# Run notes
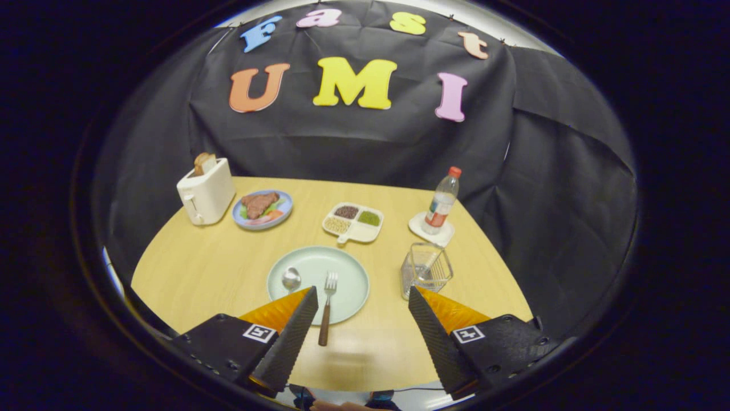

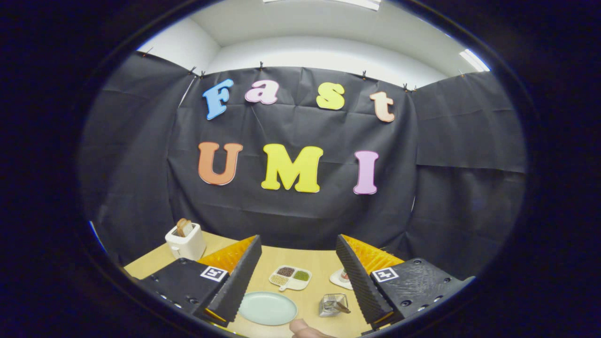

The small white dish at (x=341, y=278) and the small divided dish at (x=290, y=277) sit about 21.6 centimetres from each other.
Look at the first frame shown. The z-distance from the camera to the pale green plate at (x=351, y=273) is 36.8 centimetres.
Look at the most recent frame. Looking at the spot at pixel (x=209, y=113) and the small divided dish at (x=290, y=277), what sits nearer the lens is the small divided dish at (x=290, y=277).
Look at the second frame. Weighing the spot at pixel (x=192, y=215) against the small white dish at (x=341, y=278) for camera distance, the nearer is the small white dish at (x=341, y=278).
